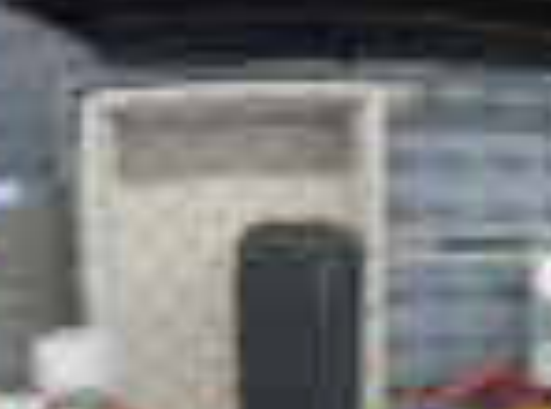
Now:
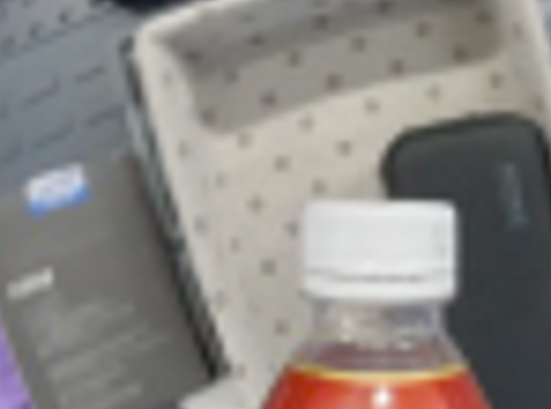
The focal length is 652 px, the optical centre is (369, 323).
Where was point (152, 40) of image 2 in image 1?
[94, 109]
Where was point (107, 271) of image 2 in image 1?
[21, 267]
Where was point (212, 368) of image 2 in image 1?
hidden
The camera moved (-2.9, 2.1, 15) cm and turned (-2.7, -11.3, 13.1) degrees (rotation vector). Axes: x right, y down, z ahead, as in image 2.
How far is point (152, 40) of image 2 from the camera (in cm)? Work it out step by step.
Same point in image 1: (94, 109)
Lens distortion: too large to triangulate
Depth ≈ 36.3 cm
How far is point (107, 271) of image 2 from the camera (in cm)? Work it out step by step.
Same point in image 1: (21, 267)
Lens distortion: too large to triangulate
Depth ≈ 44.5 cm
